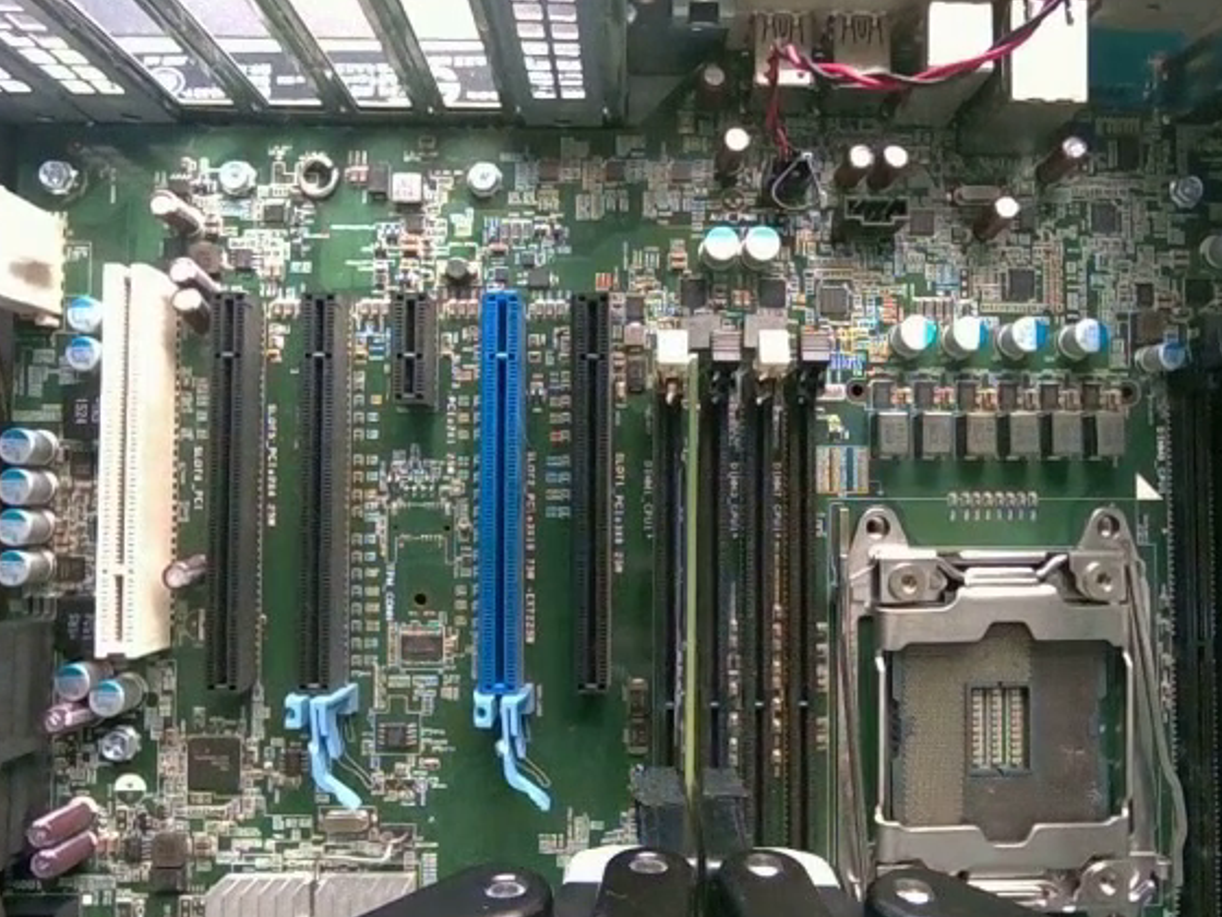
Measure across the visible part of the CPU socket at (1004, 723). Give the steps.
Actual size: about 7.9 cm
Opposite edges: (840, 722), (1163, 725)
Size in the image = sqrt((1163 - 840)^2 + (725 - 722)^2) = 323 px
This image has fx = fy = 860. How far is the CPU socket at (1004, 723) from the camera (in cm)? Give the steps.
Depth = focal length * actual size / size in the image = 860 * 7.9 / 323 = 21.0 cm
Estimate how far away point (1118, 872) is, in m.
0.201
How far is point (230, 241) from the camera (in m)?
0.206
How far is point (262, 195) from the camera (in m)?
0.207
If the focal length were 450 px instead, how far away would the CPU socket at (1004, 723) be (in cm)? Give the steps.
Depth = focal length * actual size / size in the image = 450 * 7.9 / 323 = 11.0 cm
